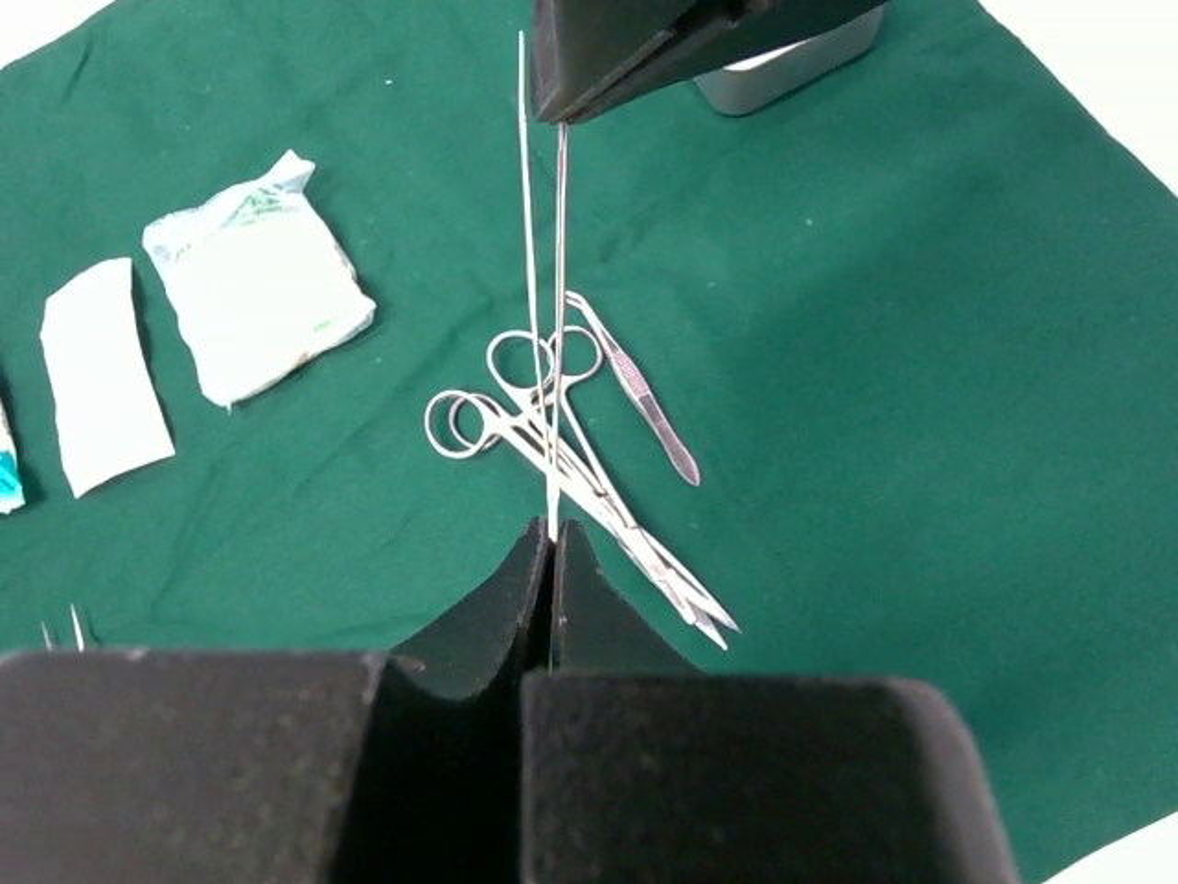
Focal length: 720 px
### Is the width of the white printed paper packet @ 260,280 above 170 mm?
no

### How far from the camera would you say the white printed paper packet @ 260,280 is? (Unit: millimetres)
333 mm

